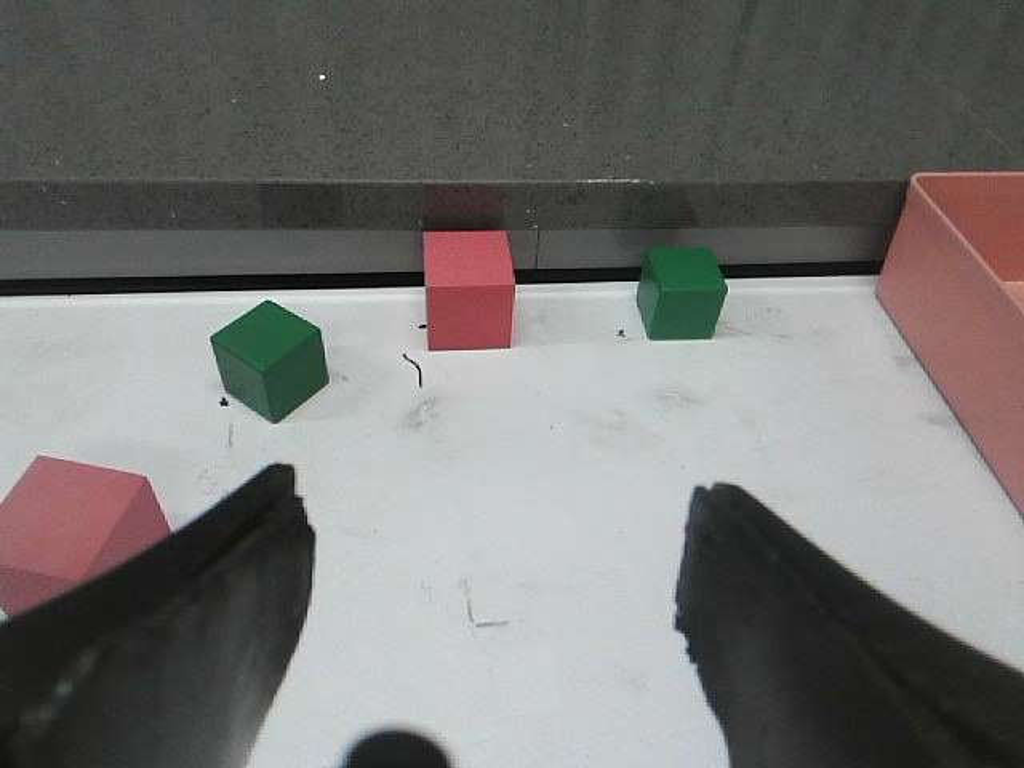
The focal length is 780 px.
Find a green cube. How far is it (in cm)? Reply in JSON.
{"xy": [272, 364], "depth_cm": 47.2}
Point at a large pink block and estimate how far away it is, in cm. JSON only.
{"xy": [76, 519], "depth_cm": 37.6}
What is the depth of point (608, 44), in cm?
72.1
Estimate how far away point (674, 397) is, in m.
0.536
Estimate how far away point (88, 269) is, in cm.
57.3
